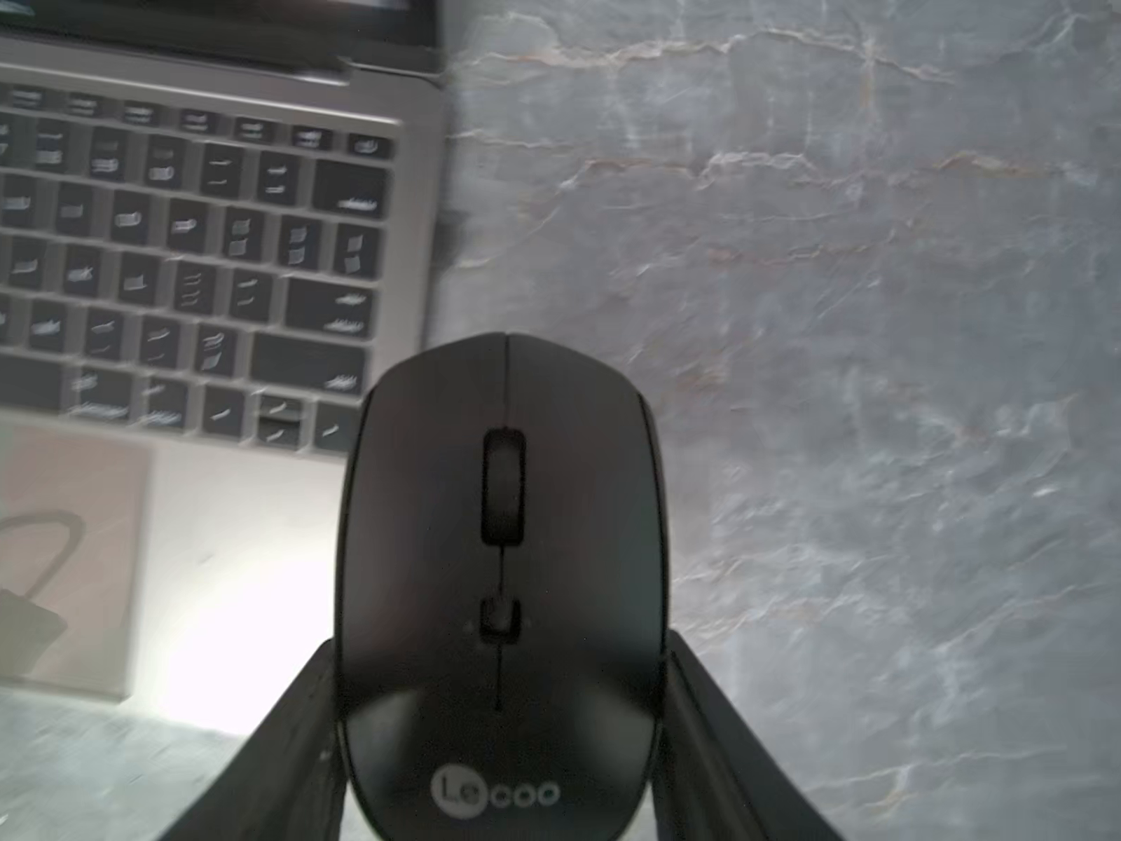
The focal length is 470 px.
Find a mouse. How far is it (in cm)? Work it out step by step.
Pixel: (504, 582)
Endpoints: (335, 586), (668, 586)
Size in pixels = 668 - 335 = 333 px
True size ≈ 5.0 cm
Depth = focal length * true size / size in pixels = 470 * 5.0 / 333 = 7.1 cm
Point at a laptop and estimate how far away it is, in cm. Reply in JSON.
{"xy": [135, 190], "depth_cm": 15.7}
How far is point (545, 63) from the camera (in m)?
0.16
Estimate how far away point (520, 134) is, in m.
0.17
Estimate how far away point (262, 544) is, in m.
0.17
